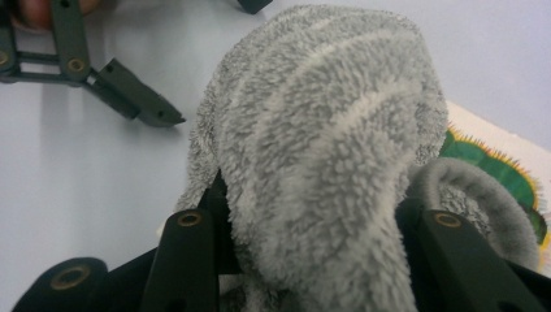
Compute the depth difference, point (100, 246) minus the bunched grey fuzzy cloth at (325, 150). I need it in centimeters. A rough figure will do.
Answer: Roughly 6 centimetres.
What depth would a depth sensor at the camera report for point (259, 280) in centimeters? A rough figure will do.
Answer: Roughly 7 centimetres.
Tell me the distance from the viewpoint to point (25, 103). I need it in centimeters. A rough figure will do.
Answer: Roughly 16 centimetres.
In terms of distance from the camera, does point (278, 230) exceed point (18, 146)? Yes or no?
Answer: No.
Pick the nearer of point (430, 183) and point (46, 44).
Answer: Point (430, 183).
How far do you reckon point (18, 146) is from the bunched grey fuzzy cloth at (325, 150) in centimeters? A rough figure will do.
Answer: Roughly 17 centimetres.
If you measured straight from point (100, 246) to point (25, 103) with a ruler, what would you get in centimeters? A rough figure will do.
Answer: Roughly 10 centimetres.
